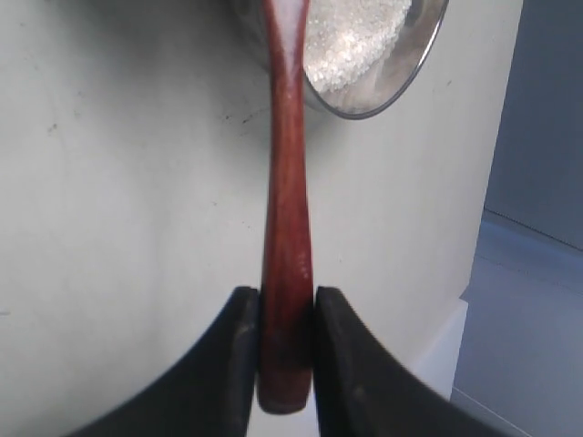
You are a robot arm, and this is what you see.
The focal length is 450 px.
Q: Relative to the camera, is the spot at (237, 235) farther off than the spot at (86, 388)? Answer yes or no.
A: Yes
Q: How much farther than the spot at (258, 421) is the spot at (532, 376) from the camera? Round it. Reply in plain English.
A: The gap is 77 cm.
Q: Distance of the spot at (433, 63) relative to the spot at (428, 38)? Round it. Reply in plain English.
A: They're about 17 cm apart.
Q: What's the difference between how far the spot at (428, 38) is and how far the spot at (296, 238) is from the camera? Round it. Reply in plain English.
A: By about 15 cm.
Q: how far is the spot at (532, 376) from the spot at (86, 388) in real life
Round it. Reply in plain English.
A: Approximately 123 cm.
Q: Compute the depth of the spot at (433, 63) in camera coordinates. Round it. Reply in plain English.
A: It's about 41 cm away.
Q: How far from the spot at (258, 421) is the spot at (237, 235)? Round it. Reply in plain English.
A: ~20 cm
